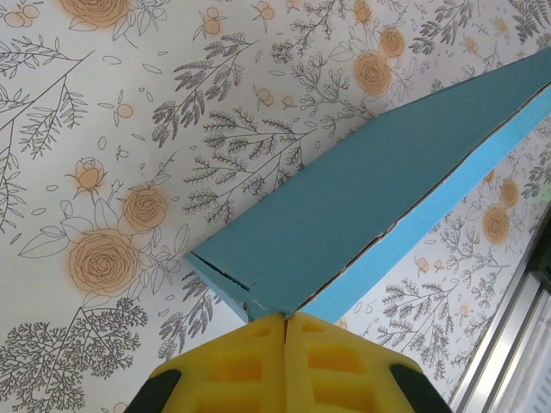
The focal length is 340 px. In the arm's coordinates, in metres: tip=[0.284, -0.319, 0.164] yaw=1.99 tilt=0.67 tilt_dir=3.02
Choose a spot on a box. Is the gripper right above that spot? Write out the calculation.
Box: pixel (311, 249)
Where the gripper would land: (257, 313)
Gap right in the image ≈ 0.019 m
Gap up in the image ≈ 0.021 m
Image right, in the arm's axes = (cos(yaw), sin(yaw)) = (cos(1.99), sin(1.99)) = (-0.407, 0.913)
Image up, in the arm's axes = (-sin(yaw), cos(yaw)) = (-0.913, -0.407)
Move = gap right × image right + gap up × image up = 0.019 × (-0.407, 0.913) + 0.021 × (-0.913, -0.407) = (-0.027, 0.009) m
Goal = tip + move = (0.284, -0.319) + (-0.027, 0.009) = (0.257, -0.310) m
Length of the move = √((-0.027)² + 0.009²) = 0.028 m
Lined up (within 0.02 m)? 0.028 ≥ 0.02, so no
